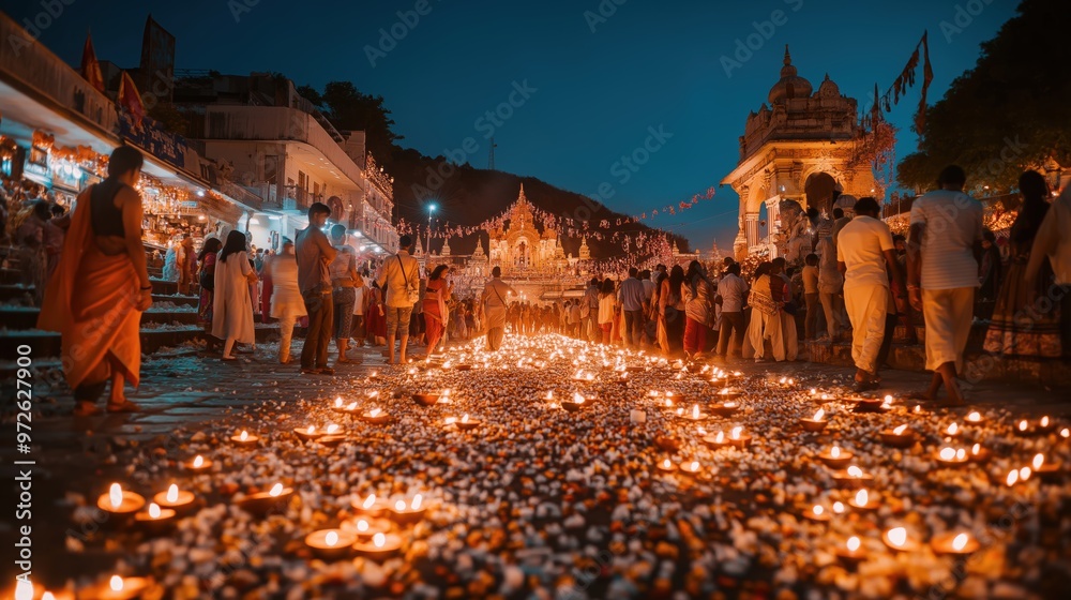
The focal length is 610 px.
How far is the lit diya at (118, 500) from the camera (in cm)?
228.1
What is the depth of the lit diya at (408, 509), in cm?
236.7
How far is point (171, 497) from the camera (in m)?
2.459
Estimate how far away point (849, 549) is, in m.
1.954
